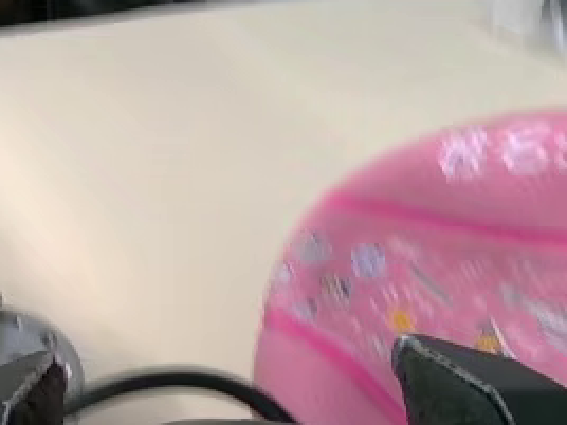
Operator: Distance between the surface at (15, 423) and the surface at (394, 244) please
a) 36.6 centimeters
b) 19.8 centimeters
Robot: b)
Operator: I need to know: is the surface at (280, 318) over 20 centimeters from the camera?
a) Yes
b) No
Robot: a)
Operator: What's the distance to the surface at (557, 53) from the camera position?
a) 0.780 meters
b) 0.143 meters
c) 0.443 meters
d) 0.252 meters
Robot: a)
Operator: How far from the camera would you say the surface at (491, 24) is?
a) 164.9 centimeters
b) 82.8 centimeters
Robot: b)
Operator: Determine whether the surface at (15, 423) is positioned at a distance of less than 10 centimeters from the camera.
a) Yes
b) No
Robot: a)
